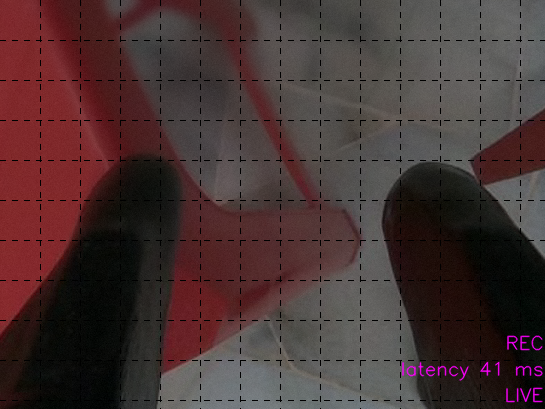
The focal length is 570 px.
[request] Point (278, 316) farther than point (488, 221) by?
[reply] Taking point (488, 221) as the reference, point (278, 316) is farther away by 579mm.
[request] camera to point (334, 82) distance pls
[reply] The scene depth at point (334, 82) is 634mm.
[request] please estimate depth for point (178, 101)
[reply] Relative to the camera, point (178, 101) sits at a depth of 672mm.
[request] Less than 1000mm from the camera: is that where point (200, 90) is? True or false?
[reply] True
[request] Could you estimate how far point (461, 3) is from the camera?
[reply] Point (461, 3) sits 602mm from the camera.
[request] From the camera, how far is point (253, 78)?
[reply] Relative to the camera, point (253, 78) sits at a depth of 548mm.
